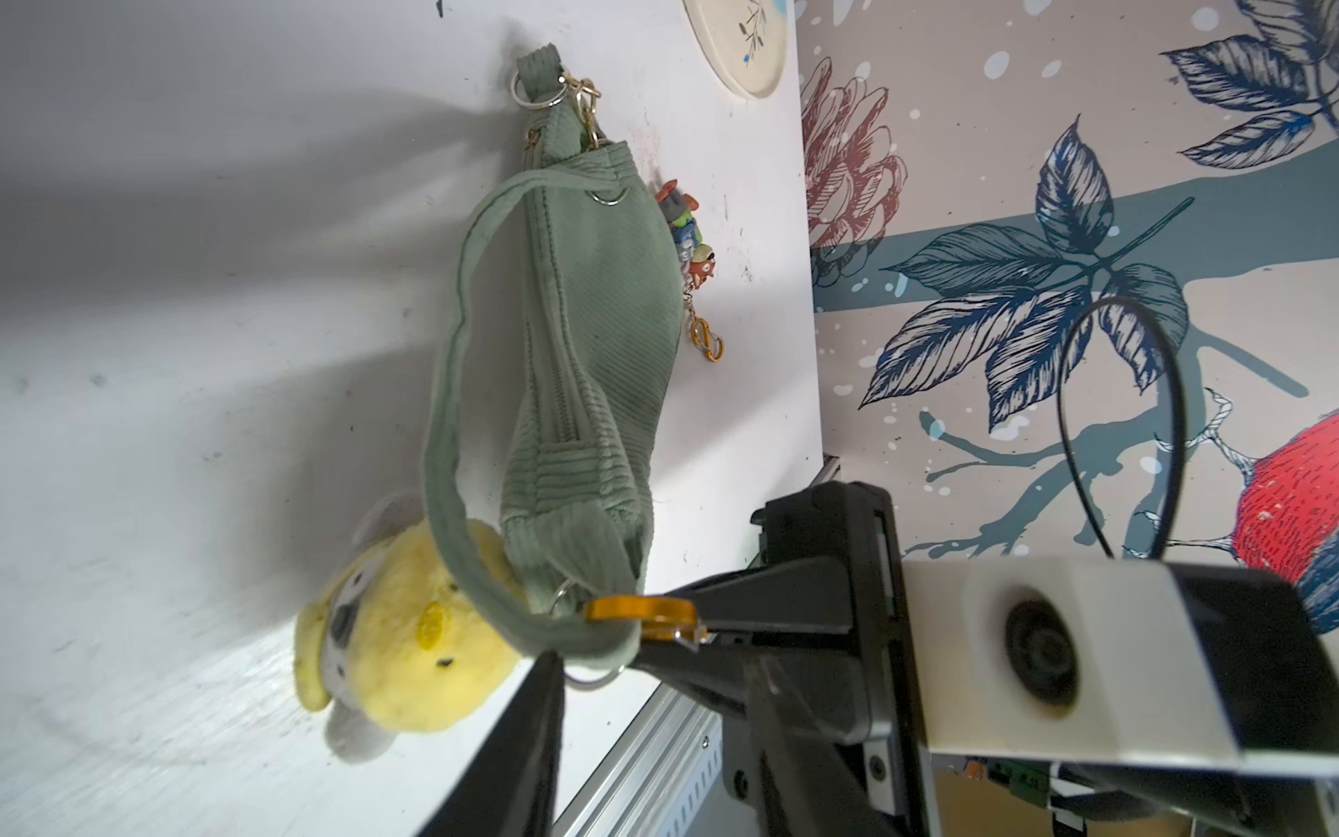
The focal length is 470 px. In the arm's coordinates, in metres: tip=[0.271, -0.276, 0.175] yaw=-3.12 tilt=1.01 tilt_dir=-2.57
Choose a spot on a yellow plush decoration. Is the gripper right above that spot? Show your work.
Yellow plush decoration: at (405, 653)
Where the gripper would land: (465, 593)
Gap right in the image ≈ -0.014 m
Gap up in the image ≈ -0.012 m
Image right, in the arm's axes = (cos(yaw), sin(yaw)) = (cos(-3.12), sin(-3.12)) = (-1.000, -0.022)
Image up, in the arm's axes = (-sin(yaw), cos(yaw)) = (0.022, -1.000)
Move = gap right · image right + gap up · image up = -0.014 · (-1.000, -0.022) + (-0.012) · (0.022, -1.000) = (0.014, 0.012) m
Goal = tip + move = (0.271, -0.276) + (0.014, 0.012) = (0.285, -0.264) m
Length of the move = √(0.014² + 0.012²) = 0.018 m
Lined up (within 0.02 m)? 0.018 < 0.02, so yes
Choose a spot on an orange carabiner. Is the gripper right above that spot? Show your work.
Orange carabiner: at (641, 611)
Where the gripper would land: (465, 593)
Gap right in the image ≈ 0.015 m
Gap up in the image ≈ 0.004 m
Image right, in the arm's axes = (cos(yaw), sin(yaw)) = (cos(-3.12), sin(-3.12)) = (-1.000, -0.022)
Image up, in the arm's axes = (-sin(yaw), cos(yaw)) = (0.022, -1.000)
Move = gap right · image right + gap up · image up = 0.015 · (-1.000, -0.022) + 0.004 · (0.022, -1.000) = (-0.015, -0.004) m
Goal = tip + move = (0.271, -0.276) + (-0.015, -0.004) = (0.256, -0.280) m
Length of the move = √((-0.015)² + (-0.004)²) = 0.016 m
Lined up (within 0.02 m)? 0.016 < 0.02, so yes
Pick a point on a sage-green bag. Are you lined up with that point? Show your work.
Sage-green bag: at (601, 305)
Where the gripper would land: (465, 593)
Gap right in the image ≈ 0.083 m
Gap up in the image ≈ 0.095 m
Image right, in the arm's axes = (cos(yaw), sin(yaw)) = (cos(-3.12), sin(-3.12)) = (-1.000, -0.022)
Image up, in the arm's axes = (-sin(yaw), cos(yaw)) = (0.022, -1.000)
Move = gap right · image right + gap up · image up = 0.083 · (-1.000, -0.022) + 0.095 · (0.022, -1.000) = (-0.081, -0.097) m
Goal = tip + move = (0.271, -0.276) + (-0.081, -0.097) = (0.190, -0.373) m
Length of the move = √((-0.081)² + (-0.097)²) = 0.126 m
Lined up (within 0.02 m)? 0.126 ≥ 0.02, so no
